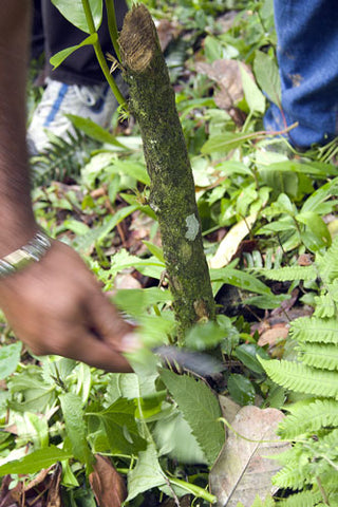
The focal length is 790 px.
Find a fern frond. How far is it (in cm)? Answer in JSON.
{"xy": [61, 158], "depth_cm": 135.1}
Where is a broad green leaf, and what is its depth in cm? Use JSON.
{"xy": [198, 411], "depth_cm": 77.3}
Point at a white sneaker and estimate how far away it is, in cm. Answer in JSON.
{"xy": [68, 105], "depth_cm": 141.5}
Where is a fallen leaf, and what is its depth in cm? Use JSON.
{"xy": [226, 85], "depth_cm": 119.8}
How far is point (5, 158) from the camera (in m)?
0.67
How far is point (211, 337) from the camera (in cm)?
79.2
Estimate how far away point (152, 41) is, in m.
0.70
